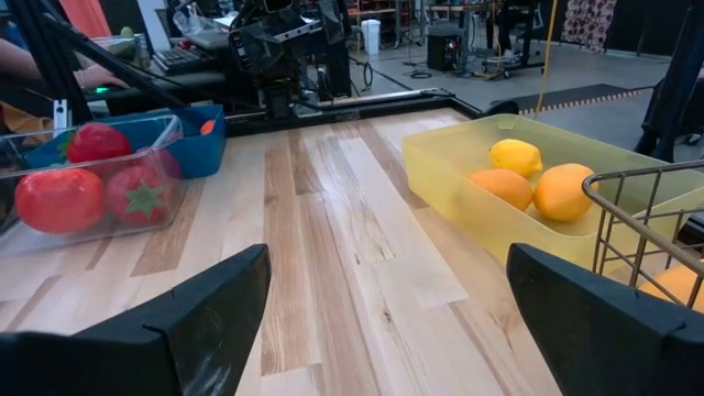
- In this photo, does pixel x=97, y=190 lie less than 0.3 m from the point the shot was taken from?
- No
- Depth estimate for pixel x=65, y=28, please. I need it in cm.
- Approximately 58.5 cm
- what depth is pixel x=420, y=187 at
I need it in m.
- Approximately 0.443 m
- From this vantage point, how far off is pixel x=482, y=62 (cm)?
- Approximately 463.9 cm
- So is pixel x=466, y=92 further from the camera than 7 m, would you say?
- No
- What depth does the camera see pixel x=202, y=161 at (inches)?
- Approximately 21.6 in
